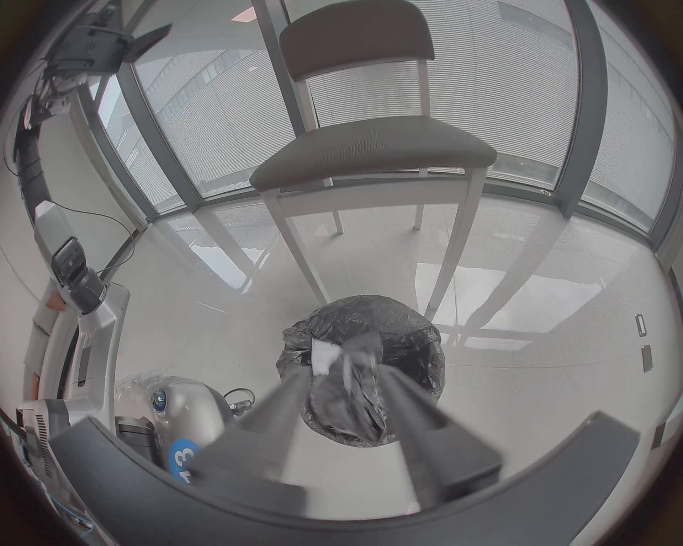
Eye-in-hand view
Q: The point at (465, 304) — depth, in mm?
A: Around 497 mm.
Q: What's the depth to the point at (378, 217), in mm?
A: I'd say 827 mm.
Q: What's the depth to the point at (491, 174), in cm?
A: The camera is 77.4 cm from the point at (491, 174).
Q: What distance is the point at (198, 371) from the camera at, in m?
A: About 0.516 m from the camera.
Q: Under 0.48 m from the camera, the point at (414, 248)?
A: No.
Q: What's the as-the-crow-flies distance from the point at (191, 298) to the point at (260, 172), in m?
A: About 0.845 m, straight-line.
